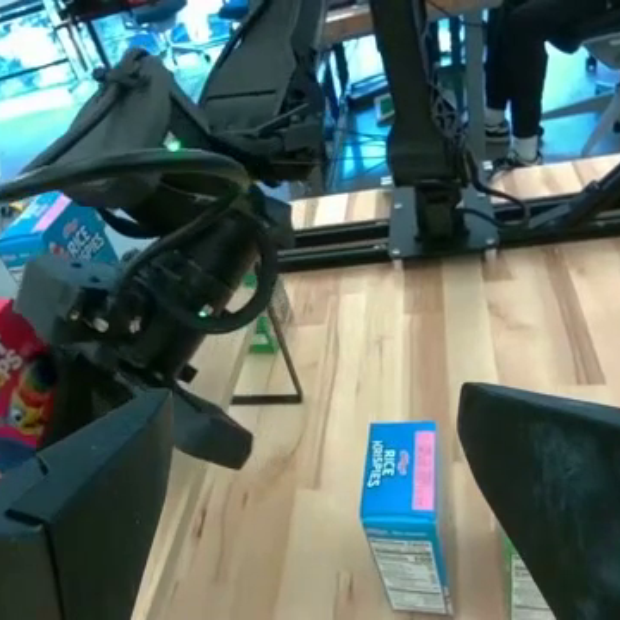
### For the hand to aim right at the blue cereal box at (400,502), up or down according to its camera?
down

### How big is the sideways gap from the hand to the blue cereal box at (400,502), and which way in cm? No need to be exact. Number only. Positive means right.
+7

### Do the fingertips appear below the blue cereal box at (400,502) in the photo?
no

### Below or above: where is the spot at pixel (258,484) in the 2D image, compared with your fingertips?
below

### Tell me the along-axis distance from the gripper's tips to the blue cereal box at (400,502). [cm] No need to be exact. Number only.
18

